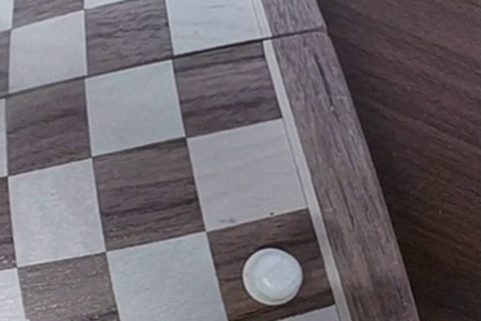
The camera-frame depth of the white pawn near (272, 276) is 11.2 centimetres.
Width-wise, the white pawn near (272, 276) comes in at 1.6 centimetres.
